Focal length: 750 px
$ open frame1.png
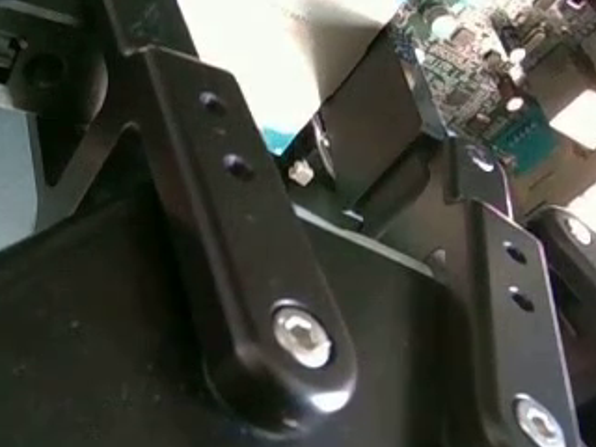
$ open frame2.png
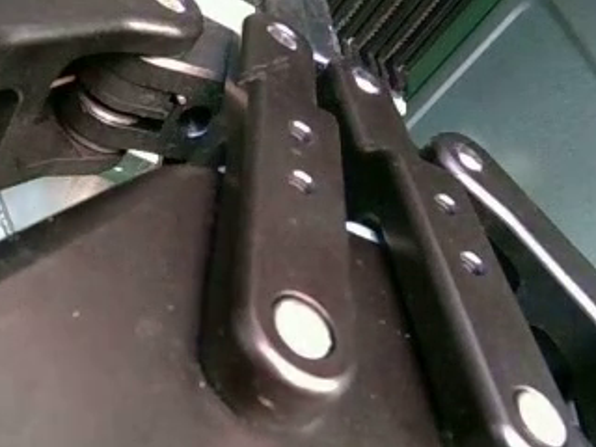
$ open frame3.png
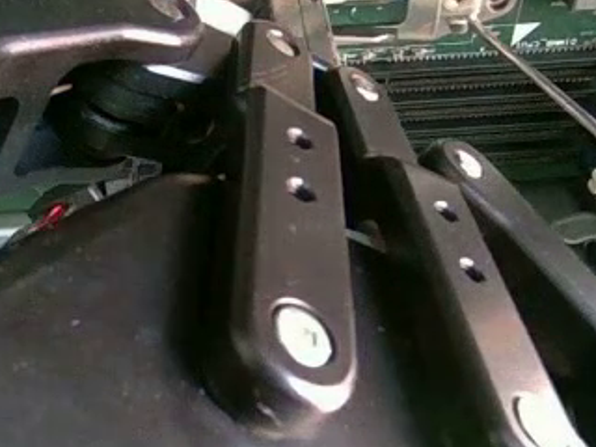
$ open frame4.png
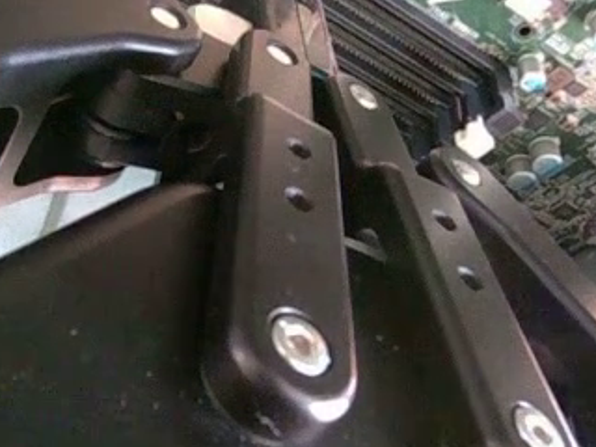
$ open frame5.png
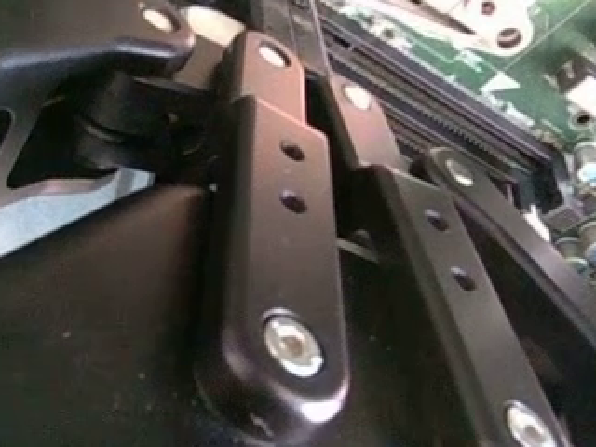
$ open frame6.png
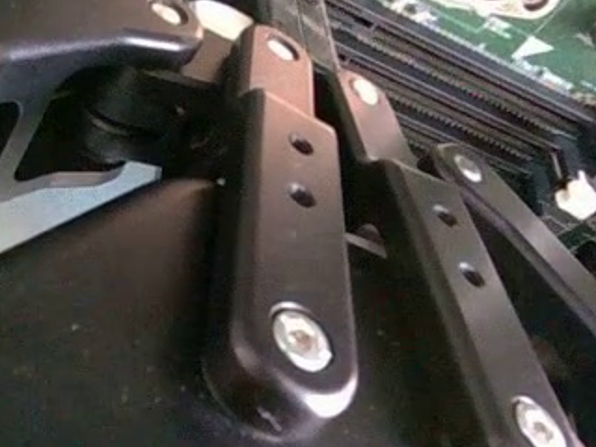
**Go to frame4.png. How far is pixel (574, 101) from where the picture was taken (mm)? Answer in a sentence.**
The image puts pixel (574, 101) at a depth of 213 millimetres.

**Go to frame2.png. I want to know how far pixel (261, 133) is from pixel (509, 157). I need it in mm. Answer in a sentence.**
Pixel (509, 157) lies at a distance from pixel (261, 133) of about 141 millimetres.

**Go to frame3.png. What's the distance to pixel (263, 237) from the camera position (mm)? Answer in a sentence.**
Pixel (263, 237) lies at roughly 69 millimetres from the camera.

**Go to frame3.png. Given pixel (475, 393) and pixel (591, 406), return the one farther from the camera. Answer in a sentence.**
Of the two, pixel (475, 393) and pixel (591, 406), the farther is pixel (591, 406).

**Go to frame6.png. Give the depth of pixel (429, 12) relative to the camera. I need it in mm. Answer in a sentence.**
In camera coordinates, pixel (429, 12) has a depth of 166 millimetres.

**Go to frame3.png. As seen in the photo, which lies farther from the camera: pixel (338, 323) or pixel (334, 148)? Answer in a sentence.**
Of pixel (338, 323) and pixel (334, 148), the one sitting further away is pixel (334, 148).

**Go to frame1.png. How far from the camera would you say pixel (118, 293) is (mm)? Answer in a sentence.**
Measured from the camera, pixel (118, 293) is 63 millimetres away.

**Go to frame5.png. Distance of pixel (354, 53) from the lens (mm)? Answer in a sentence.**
The distance from the camera to pixel (354, 53) is 167 millimetres.

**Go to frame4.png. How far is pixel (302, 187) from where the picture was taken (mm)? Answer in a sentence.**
Seen from the camera, pixel (302, 187) lies at a depth of 83 millimetres.

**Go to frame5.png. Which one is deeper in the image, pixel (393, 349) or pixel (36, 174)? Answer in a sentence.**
Checking pixel (36, 174) against pixel (393, 349), the farther from the camera turns out to be pixel (36, 174).

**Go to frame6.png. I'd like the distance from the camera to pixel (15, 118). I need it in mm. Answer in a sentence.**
The image puts pixel (15, 118) at a depth of 90 millimetres.

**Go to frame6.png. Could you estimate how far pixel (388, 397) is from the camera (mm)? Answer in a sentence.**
Judging by eye, pixel (388, 397) is 72 millimetres from the camera.

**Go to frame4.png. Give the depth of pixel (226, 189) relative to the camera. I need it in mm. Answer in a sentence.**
Along the camera's viewing axis, pixel (226, 189) is 83 millimetres out.

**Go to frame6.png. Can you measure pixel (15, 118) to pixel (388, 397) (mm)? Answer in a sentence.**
Measured point to point, pixel (15, 118) and pixel (388, 397) are 56 millimetres apart.

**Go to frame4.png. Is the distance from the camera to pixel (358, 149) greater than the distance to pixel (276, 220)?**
yes

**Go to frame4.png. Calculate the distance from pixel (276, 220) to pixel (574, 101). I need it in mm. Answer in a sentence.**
The segment joining pixel (276, 220) and pixel (574, 101) has a length of 161 millimetres.

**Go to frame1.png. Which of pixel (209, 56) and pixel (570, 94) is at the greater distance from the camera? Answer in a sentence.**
Checking pixel (209, 56) against pixel (570, 94), the farther from the camera turns out to be pixel (570, 94).

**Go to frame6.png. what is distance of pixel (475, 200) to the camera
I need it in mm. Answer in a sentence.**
The distance between the camera and pixel (475, 200) comes out to 105 millimetres.

